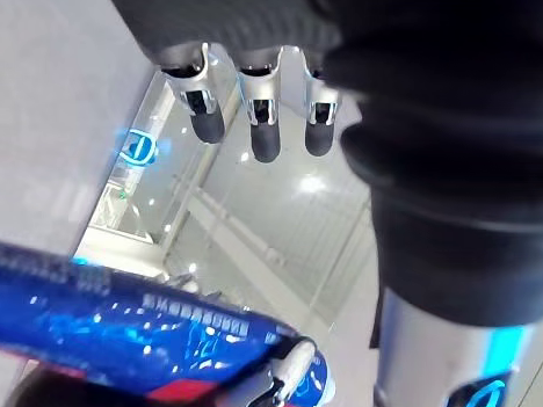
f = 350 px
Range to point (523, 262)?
That's 69 mm.
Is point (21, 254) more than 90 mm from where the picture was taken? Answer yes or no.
Yes
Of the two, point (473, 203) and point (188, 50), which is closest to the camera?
Point (473, 203) is nearer.
